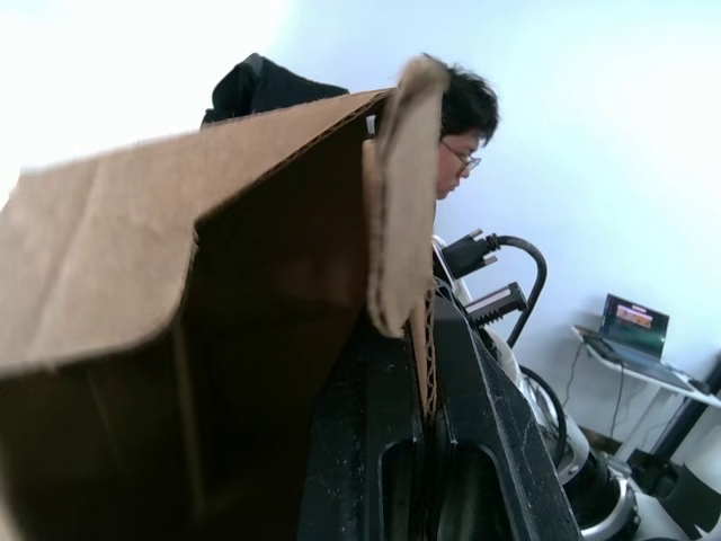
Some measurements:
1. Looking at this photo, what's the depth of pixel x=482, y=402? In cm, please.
About 6 cm.
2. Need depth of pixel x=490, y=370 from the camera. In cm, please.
Around 7 cm.
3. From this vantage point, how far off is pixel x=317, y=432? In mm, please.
The depth is 61 mm.
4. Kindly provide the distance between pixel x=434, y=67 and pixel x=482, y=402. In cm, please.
Approximately 5 cm.
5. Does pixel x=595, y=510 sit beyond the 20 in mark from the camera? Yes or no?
no
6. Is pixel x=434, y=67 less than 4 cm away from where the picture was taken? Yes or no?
no
